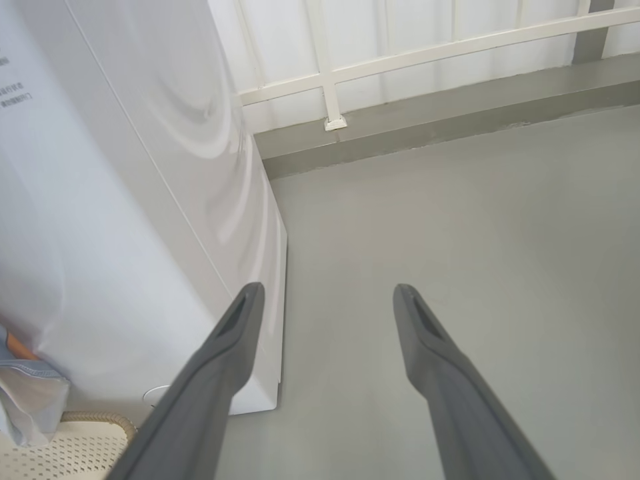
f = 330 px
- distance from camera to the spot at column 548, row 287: 0.56 metres
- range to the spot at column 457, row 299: 0.58 metres
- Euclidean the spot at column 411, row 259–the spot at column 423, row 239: 0.07 metres
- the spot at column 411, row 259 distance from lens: 0.69 metres
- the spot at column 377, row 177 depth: 0.98 metres
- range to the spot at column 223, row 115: 0.51 metres
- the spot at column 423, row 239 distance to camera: 0.73 metres
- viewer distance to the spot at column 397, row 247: 0.72 metres
